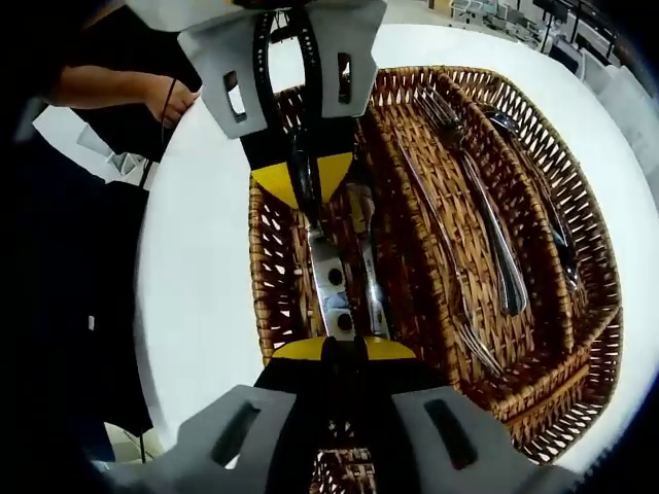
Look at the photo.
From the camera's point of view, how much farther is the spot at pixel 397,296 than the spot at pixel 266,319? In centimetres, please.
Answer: 3.8
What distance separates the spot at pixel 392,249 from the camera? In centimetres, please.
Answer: 14.2
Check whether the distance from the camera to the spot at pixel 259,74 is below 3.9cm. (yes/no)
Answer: No
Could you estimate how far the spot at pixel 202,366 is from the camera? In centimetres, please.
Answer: 14.2
